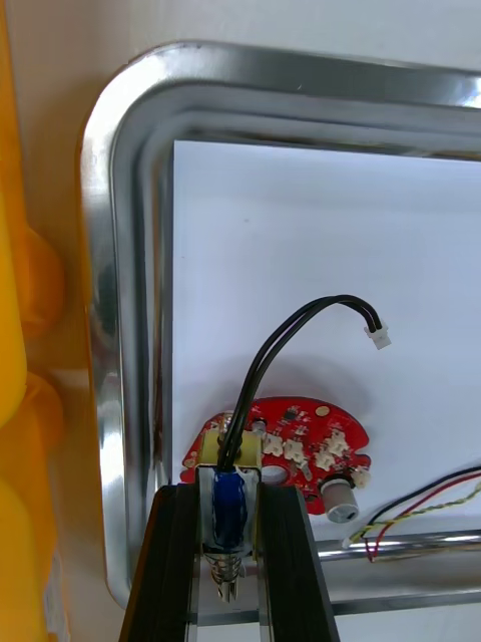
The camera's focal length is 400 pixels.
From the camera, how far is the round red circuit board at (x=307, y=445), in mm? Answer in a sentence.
The depth of the round red circuit board at (x=307, y=445) is 189 millimetres.
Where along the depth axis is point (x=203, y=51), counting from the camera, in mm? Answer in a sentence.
The range from the camera to point (x=203, y=51) is 113 millimetres.
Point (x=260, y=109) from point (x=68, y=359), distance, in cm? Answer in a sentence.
The Euclidean distance from point (x=260, y=109) to point (x=68, y=359) measures 12.8 centimetres.
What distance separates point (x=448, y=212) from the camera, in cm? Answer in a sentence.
The z-distance from the camera to point (x=448, y=212) is 17.1 centimetres.
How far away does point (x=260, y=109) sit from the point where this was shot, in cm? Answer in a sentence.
Point (x=260, y=109) has a depth from the camera of 13.3 centimetres.
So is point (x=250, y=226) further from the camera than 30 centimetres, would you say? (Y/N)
N
